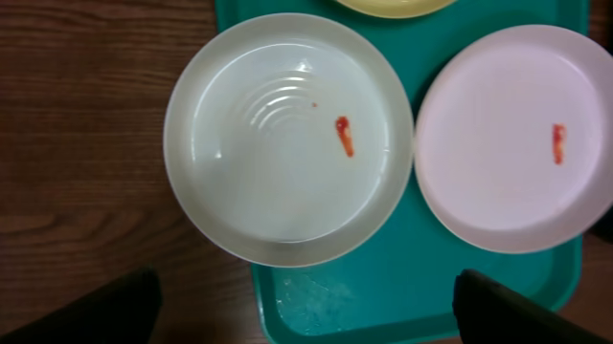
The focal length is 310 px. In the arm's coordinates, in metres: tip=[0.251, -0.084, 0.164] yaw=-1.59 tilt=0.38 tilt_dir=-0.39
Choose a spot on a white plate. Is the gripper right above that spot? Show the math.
White plate: at (287, 143)
Where the gripper would land: (278, 195)
Error right in the image ≈ 0.007 m
Error up in the image ≈ 0.040 m
Image right, in the arm's axes = (cos(yaw), sin(yaw)) = (cos(-1.59), sin(-1.59)) = (-0.019, -1.000)
Image up, in the arm's axes = (-sin(yaw), cos(yaw)) = (1.000, -0.019)
Move = error right × image right + error up × image up = 0.007 × (-0.019, -1.000) + 0.040 × (1.000, -0.019) = (0.040, -0.008) m
Goal = tip + move = (0.251, -0.084) + (0.040, -0.008) = (0.291, -0.092) m
Distance to move = √(0.040² + (-0.008)²) = 0.041 m
Lined up (within 0.02 m)? 0.041 ≥ 0.02, so no
